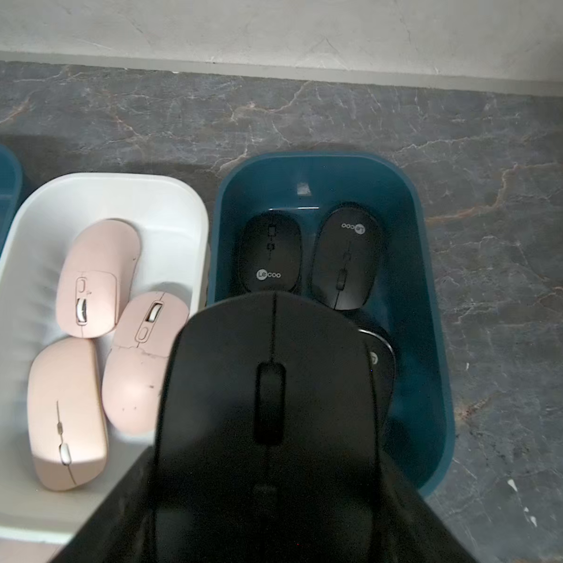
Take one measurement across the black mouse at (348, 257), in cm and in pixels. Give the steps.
Actual size ≈ 5.5 cm
Edge pixels: (315, 249), (378, 266)
Size in the image = √((378 − 315)² + (266 − 249)²) = 65 px
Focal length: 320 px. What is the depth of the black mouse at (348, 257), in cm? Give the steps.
Depth = focal length × actual size / size in the image = 320 × 5.5 / 65 = 27.1 cm
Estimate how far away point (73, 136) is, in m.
0.364
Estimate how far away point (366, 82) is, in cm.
38.5
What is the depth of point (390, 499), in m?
0.073
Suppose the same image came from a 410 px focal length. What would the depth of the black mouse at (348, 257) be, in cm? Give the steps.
Depth = focal length × actual size / size in the image = 410 × 5.5 / 65 = 34.7 cm
